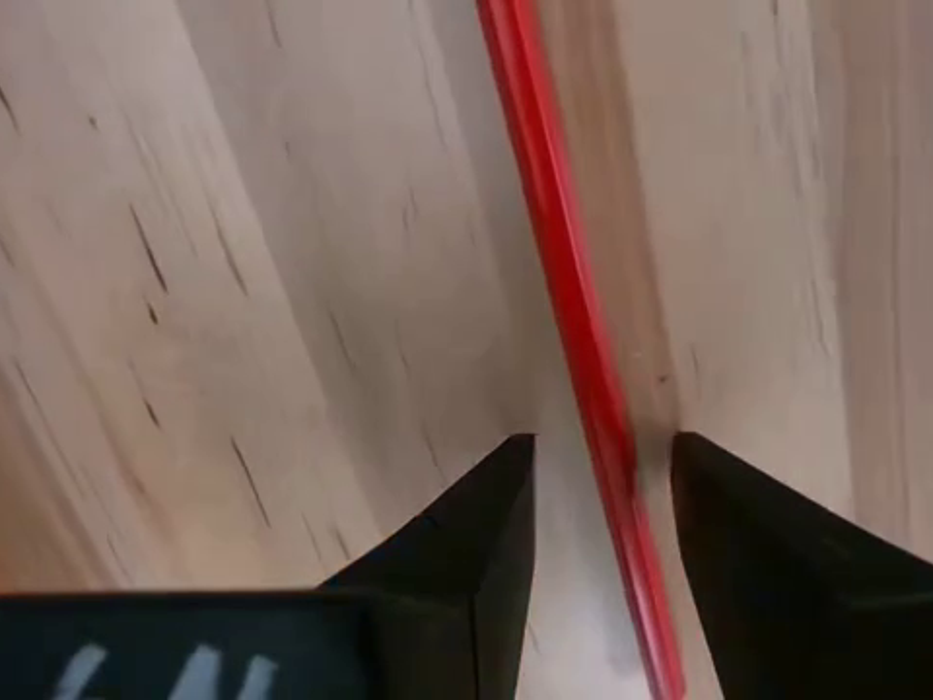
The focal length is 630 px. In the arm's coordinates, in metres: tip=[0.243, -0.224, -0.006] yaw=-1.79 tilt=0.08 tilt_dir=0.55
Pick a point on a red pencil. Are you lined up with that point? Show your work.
Red pencil: pixel (570, 331)
Where the gripper would land: (611, 454)
Gap right in the image ≈ -0.008 m
Gap up in the image ≈ 0.023 m
Image right, in the arm's axes = (cos(yaw), sin(yaw)) = (cos(-1.79), sin(-1.79)) = (-0.217, -0.976)
Image up, in the arm's axes = (-sin(yaw), cos(yaw)) = (0.976, -0.217)
Move = gap right × image right + gap up × image up = -0.008 × (-0.217, -0.976) + 0.023 × (0.976, -0.217) = (0.024, 0.003) m
Target = tip + move = (0.243, -0.224) + (0.024, 0.003) = (0.267, -0.221) m
Length of the move = √(0.024² + 0.003²) = 0.024 m
Lined up (within 0.02 m)? 0.024 ≥ 0.02, so no
